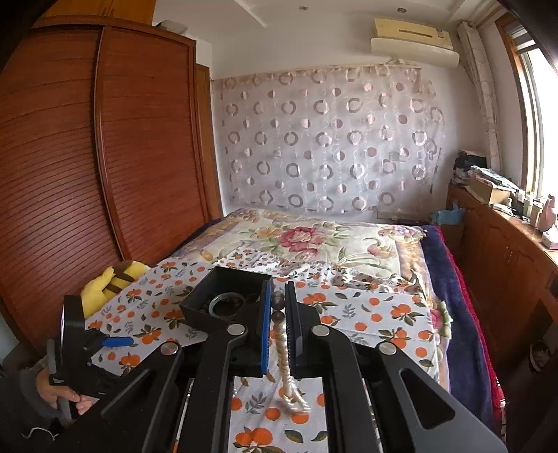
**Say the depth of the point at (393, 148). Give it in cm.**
167.0

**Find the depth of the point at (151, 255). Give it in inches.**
40.7

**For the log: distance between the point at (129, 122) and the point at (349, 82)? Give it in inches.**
71.8

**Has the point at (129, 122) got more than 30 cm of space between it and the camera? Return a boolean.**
True

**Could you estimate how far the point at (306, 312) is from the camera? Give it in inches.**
3.9

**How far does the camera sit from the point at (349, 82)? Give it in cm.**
154.5

